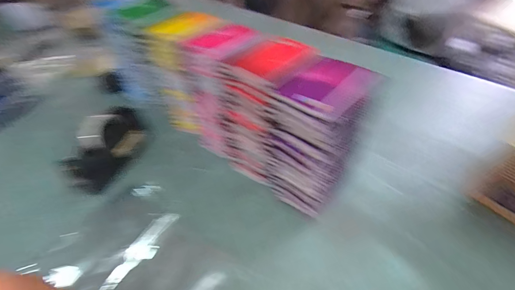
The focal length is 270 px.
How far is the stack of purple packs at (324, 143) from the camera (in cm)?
47.0
